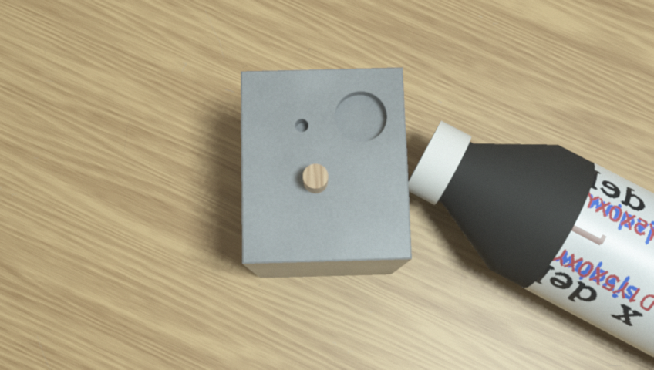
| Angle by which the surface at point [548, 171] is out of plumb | 57 deg |
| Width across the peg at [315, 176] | 8 millimetres |
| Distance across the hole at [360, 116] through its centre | 17 millimetres |
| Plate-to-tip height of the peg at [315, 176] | 10 millimetres |
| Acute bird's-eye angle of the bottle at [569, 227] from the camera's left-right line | 28 deg |
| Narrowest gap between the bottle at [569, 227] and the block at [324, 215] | 4 millimetres |
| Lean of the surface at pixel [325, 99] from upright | 90 deg |
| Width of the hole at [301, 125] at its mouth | 4 millimetres |
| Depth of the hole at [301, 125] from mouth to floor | 6 millimetres |
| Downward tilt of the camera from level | 80 deg |
